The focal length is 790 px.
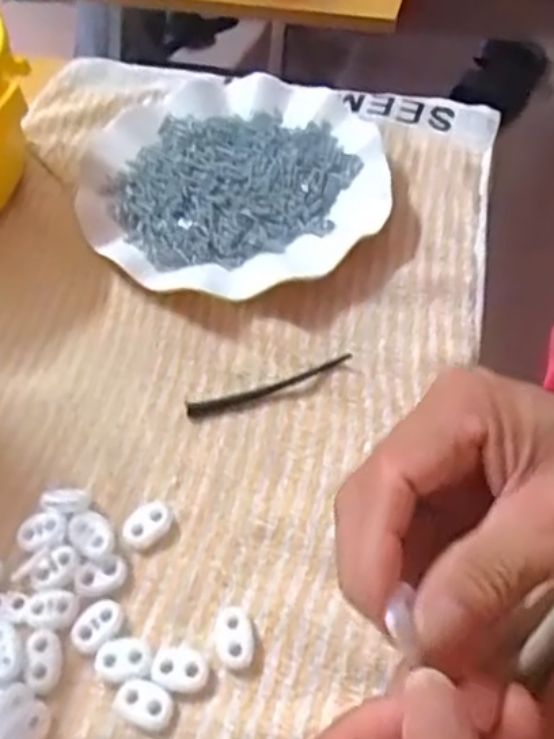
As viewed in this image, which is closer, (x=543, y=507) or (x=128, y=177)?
(x=543, y=507)

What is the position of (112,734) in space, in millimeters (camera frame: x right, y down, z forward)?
(-64, 137, 328)

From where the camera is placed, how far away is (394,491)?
0.266 meters

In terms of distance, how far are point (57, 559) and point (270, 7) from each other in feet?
1.538

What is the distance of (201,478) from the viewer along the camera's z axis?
0.383 meters

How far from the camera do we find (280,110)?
506mm

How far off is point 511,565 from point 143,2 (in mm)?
572

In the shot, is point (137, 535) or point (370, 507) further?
point (137, 535)

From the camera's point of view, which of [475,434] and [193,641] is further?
[193,641]

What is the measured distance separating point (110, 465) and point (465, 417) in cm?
18.9

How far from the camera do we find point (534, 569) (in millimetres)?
263

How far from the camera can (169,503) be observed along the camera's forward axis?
379 mm

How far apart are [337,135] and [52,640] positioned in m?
0.323

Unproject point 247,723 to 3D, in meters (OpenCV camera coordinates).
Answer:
(-0.012, 0.131, 0.325)

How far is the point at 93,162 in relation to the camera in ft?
1.560

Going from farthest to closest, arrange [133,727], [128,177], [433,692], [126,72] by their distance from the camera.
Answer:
1. [126,72]
2. [128,177]
3. [133,727]
4. [433,692]

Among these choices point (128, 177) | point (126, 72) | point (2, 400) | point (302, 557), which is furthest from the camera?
point (126, 72)

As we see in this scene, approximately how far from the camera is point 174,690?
0.330m

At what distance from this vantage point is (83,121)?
0.534m

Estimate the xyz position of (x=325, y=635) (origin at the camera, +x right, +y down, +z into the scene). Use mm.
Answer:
(19, 104, 341)

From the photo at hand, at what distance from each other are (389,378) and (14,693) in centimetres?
21.3

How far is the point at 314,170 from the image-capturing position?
18.57 inches

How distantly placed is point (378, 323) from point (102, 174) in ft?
0.637
